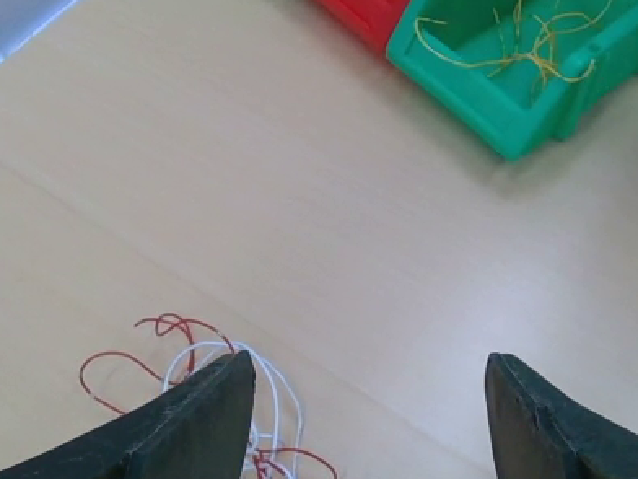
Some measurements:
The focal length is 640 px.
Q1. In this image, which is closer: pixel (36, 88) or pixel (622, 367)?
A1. Pixel (622, 367).

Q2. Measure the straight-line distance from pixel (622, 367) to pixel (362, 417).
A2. 14.7 cm.

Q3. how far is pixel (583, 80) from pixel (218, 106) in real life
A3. 24.1 cm.

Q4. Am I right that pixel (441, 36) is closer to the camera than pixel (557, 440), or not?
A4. No.

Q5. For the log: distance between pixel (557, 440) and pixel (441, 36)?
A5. 39.6 cm.

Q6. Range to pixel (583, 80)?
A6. 35.9 cm.

